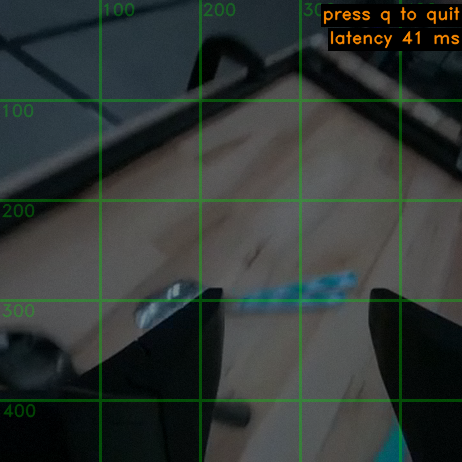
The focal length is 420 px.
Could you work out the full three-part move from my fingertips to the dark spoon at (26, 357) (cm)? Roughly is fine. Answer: You'd move 15 centimetres to the left, 9 centimetres down and 10 centimetres forward.
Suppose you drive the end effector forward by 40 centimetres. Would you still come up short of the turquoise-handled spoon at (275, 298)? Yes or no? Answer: no
